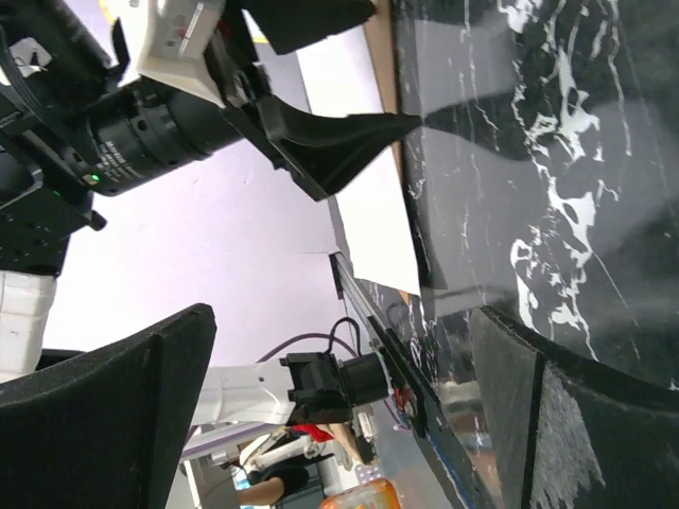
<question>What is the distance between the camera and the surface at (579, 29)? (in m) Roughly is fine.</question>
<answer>0.15m</answer>
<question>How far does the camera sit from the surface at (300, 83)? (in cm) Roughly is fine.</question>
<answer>77cm</answer>
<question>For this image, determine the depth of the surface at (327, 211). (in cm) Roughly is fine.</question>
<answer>86cm</answer>
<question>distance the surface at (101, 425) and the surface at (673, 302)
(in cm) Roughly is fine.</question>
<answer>16cm</answer>
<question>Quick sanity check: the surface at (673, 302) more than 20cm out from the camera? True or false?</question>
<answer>false</answer>
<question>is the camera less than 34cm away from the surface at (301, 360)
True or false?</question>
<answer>false</answer>
